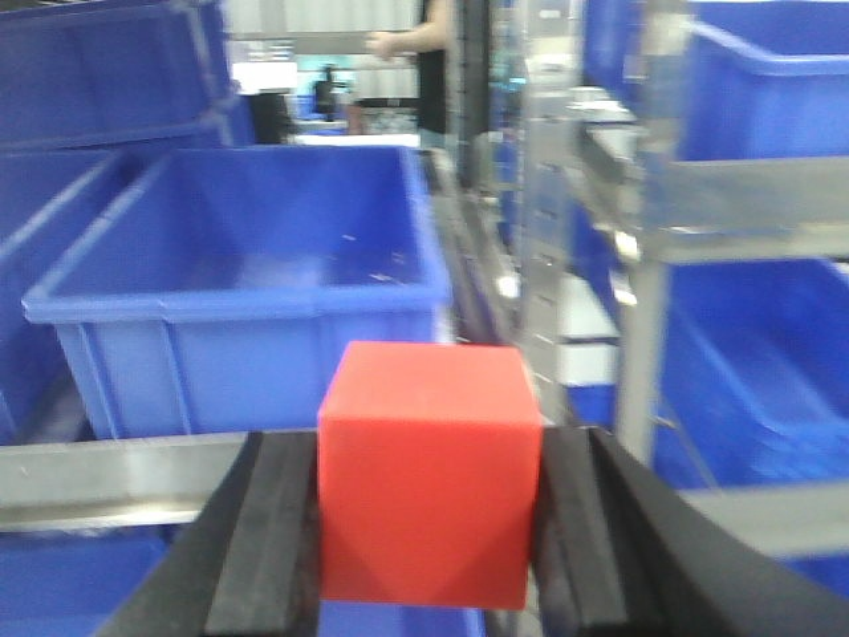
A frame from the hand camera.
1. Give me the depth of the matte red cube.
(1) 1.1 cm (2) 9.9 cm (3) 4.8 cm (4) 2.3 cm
2
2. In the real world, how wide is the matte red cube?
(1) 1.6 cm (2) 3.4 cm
2
